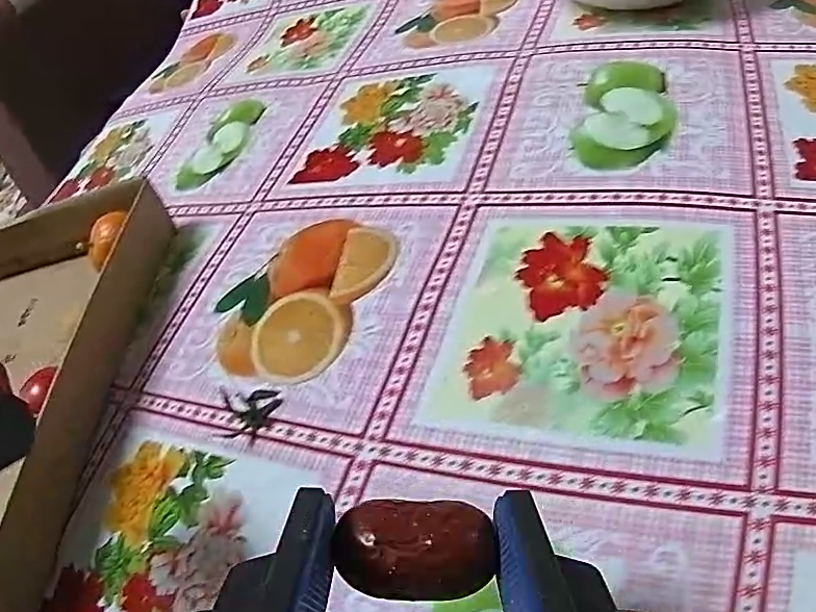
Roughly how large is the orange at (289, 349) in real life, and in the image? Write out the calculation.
Physical span: about 4.1 cm
Endpoints: (267, 379), (328, 298)
Span in the image = sqrt((328 - 267)^2 + (379 - 298)^2) = 101 px
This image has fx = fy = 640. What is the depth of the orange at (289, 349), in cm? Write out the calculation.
Distance from the camera = focal length * physical span / span in the image = 640 * 4.1 / 101 = 26.0 cm
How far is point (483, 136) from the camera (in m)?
0.294
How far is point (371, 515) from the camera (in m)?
0.112
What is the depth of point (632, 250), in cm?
22.2
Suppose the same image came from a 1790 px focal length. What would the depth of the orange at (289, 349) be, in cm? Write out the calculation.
Distance from the camera = focal length * physical span / span in the image = 1790 * 4.1 / 101 = 72.7 cm
